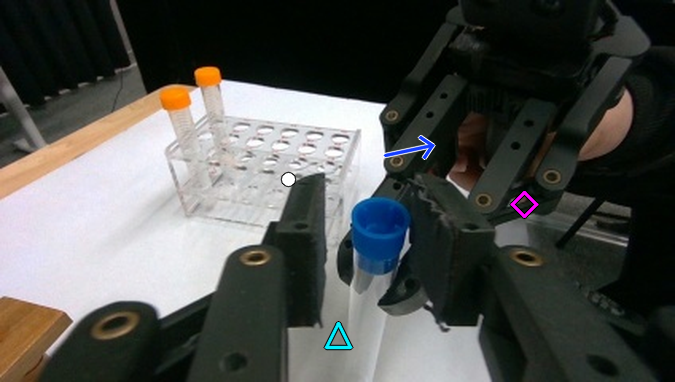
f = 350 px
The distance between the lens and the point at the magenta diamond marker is 11.6 centimetres.
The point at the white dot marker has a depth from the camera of 27.7 centimetres.
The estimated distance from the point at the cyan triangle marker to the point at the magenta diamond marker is 16.7 centimetres.
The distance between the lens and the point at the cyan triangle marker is 23.9 centimetres.
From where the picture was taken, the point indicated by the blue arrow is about 14.4 centimetres away.
